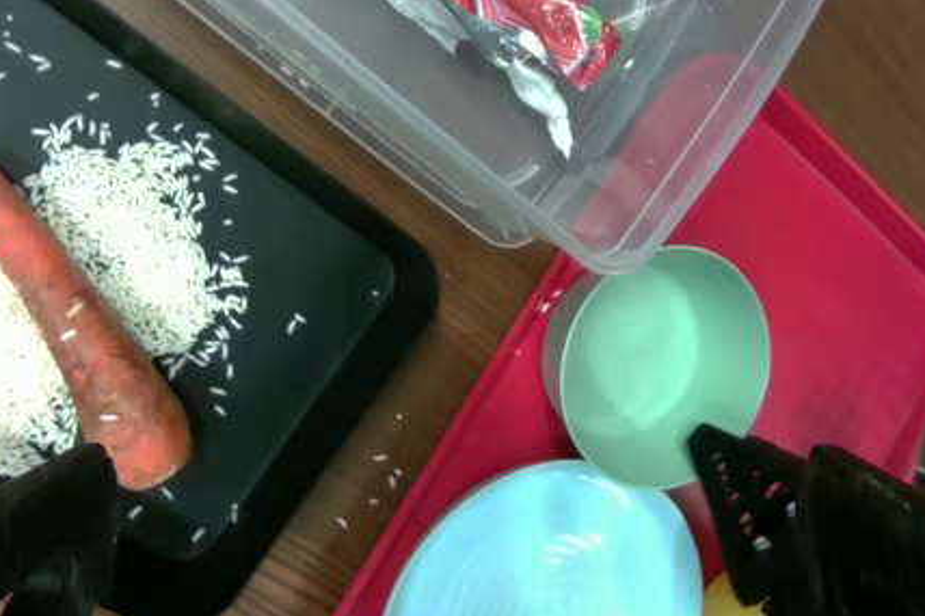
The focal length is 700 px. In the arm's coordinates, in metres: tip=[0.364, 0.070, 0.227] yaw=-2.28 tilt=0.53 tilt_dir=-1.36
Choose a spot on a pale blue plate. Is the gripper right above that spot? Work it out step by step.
Pale blue plate: pixel (560, 545)
Going straight down, the gripper lands at: (287, 283)
Gap right in the image ≈ 0.141 m
Gap up in the image ≈ -0.146 m
Image right, in the arm's axes = (cos(yaw), sin(yaw)) = (cos(-2.28), sin(-2.28)) = (-0.651, -0.759)
Image up, in the arm's axes = (-sin(yaw), cos(yaw)) = (0.759, -0.651)
Move = gap right × image right + gap up × image up = 0.141 × (-0.651, -0.759) + (-0.146) × (0.759, -0.651) = (-0.203, -0.012) m
New position = tip + move = (0.364, 0.070) + (-0.203, -0.012) = (0.161, 0.058) m
Distance to move = √((-0.203)² + (-0.012)²) = 0.203 m
Lined up (within 0.02 m)? 0.203 ≥ 0.02, so no
